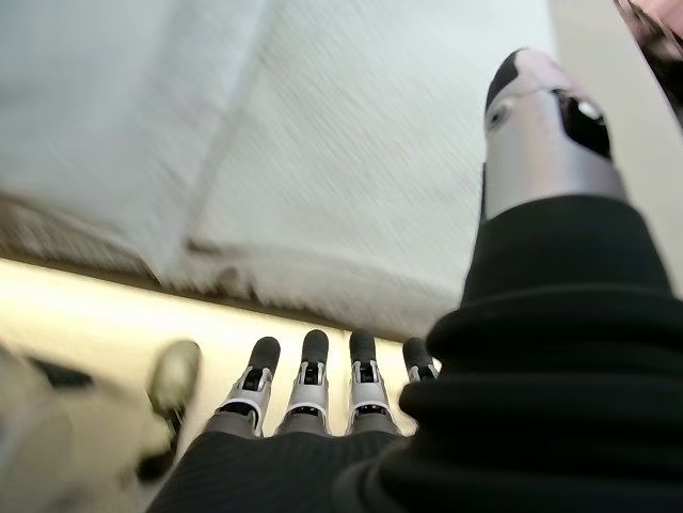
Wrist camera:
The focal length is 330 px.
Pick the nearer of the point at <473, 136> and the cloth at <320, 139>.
The cloth at <320, 139> is nearer.
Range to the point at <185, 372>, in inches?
Its depth is about 17.2 in.
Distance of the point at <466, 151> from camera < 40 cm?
Yep.
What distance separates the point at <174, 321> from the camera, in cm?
45.2 cm, roughly.
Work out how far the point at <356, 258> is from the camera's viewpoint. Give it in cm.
Maybe 30.2 cm.
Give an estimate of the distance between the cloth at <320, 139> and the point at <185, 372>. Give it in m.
0.355 m
